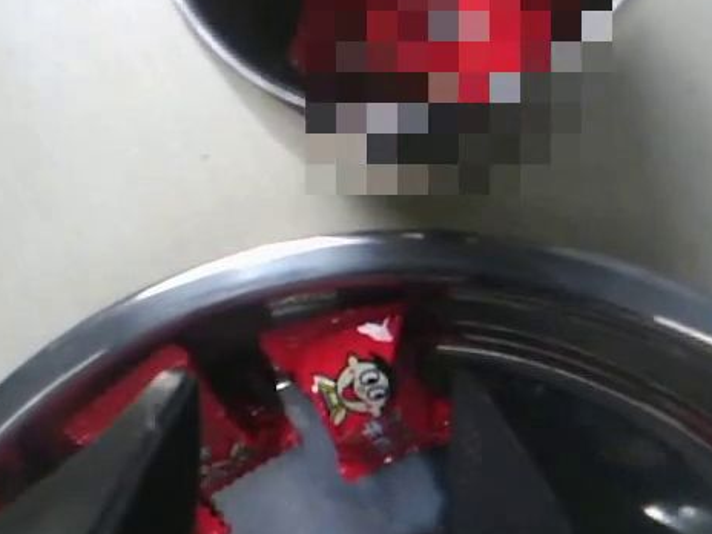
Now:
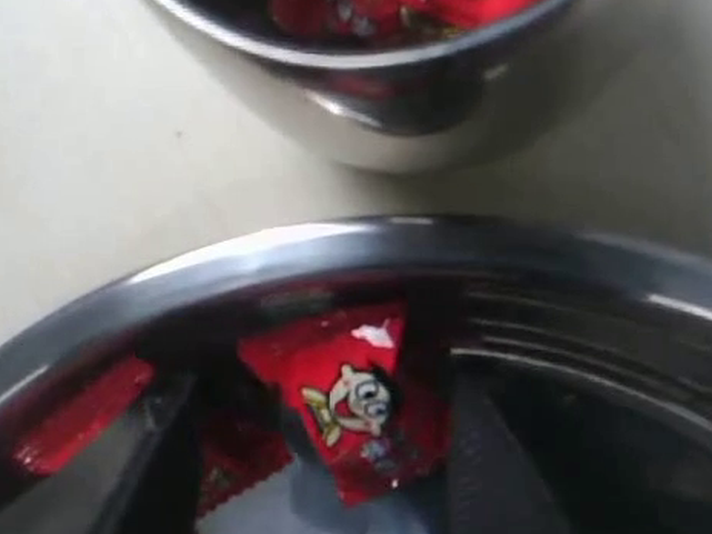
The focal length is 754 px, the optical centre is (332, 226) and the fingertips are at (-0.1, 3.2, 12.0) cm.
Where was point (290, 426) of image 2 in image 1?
[302, 408]
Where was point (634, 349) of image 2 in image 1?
[593, 347]
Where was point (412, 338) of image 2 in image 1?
[406, 334]
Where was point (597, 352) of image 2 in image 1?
[563, 349]
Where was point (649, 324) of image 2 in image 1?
[606, 325]
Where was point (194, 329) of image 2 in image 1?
[219, 324]
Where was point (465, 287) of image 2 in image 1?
[452, 291]
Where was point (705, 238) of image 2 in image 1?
[649, 254]
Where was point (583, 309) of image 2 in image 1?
[551, 312]
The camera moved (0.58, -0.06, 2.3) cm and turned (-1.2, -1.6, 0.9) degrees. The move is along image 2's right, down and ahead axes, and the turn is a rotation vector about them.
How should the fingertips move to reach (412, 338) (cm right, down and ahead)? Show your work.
Same point in image 1: (406, 334)
Lens distortion: small
Without the rotation = (406, 334) rotated by (1.2, 1.6, -0.9) degrees = (429, 317)
Disparity in y = 317 - 338 = -21 px
Pixels from centre = 317 - 226 = 91 px
Depth = (focal length * move down - pixels from centre * move ahead) / disparity = (754 * (-0.06) - 91 * 2.3) / (-21) = (-45.24 - 209.3) / (-21) = -254.54 / (-21) = 12.1 cm
Right of the camera = (x - centre x) * depth / focal length = (412 - 332) * 12.1 / 754 = 1.3 cm
Down from the camera = (y - centre y) * depth / focal length = (338 - 226) * 12.1 / 754 = 1.8 cm
From the fingertips = (right, down, depth) - fingertips = (1.3, 1.8, 12.1) - (-0.1, 3.2, 12.0) = (1.4, -1.4, 0.1) cm
Would closing now pinch that exact spot? maybe
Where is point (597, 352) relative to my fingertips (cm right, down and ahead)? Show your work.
Same point in image 1: (563, 349)
Lens distortion: small
Without the rotation = (563, 349) rotated by (1.2, 1.6, -0.9) degrees = (587, 330)
Disparity in y = 330 - 352 = -22 px
Pixels from centre = 330 - 226 = 104 px
Depth = (focal length * move down - pixels from centre * move ahead) / disparity = (754 * (-0.06) - 104 * 2.3) / (-22) = (-45.24 - 239.2) / (-22) = -284.44 / (-22) = 12.9 cm
Right of the camera = (x - centre x) * depth / focal length = (597 - 332) * 12.9 / 754 = 4.5 cm
Down from the camera = (y - centre y) * depth / focal length = (352 - 226) * 12.9 / 754 = 2.2 cm
From the fingertips = (right, down, depth) - fingertips = (4.5, 2.2, 12.9) - (-0.1, 3.2, 12.0) = (4.6, -1.0, 0.9) cm
Would closing now pinch that exact spot? maybe
